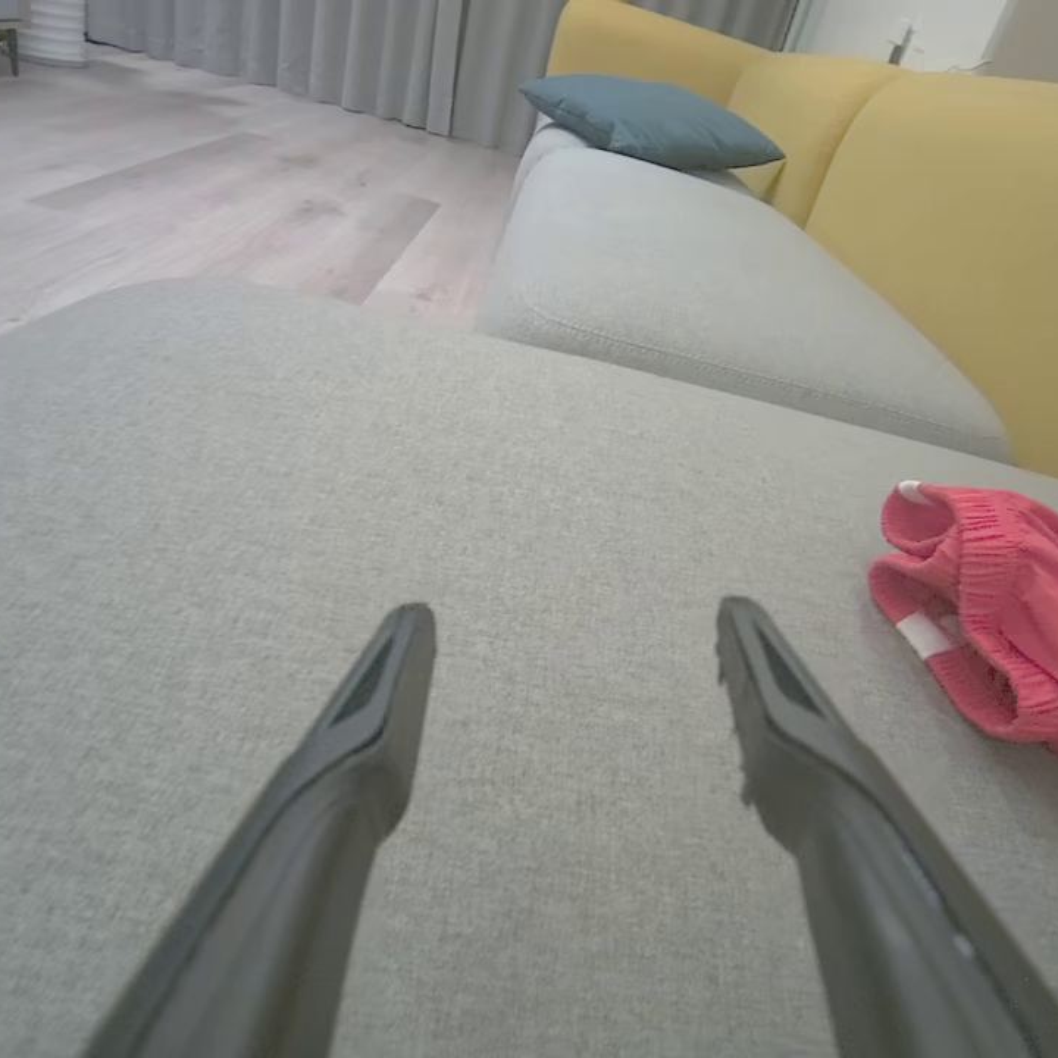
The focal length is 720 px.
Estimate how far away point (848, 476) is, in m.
0.400
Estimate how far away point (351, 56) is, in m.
3.153
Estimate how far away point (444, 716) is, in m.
0.213
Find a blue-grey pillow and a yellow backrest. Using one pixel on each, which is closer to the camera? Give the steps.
Blue-grey pillow: pixel (647, 119), depth ≈ 154.2 cm
Yellow backrest: pixel (1024, 200), depth ≈ 86.1 cm
Comparison: 86.1 < 154.2
Closer: yellow backrest
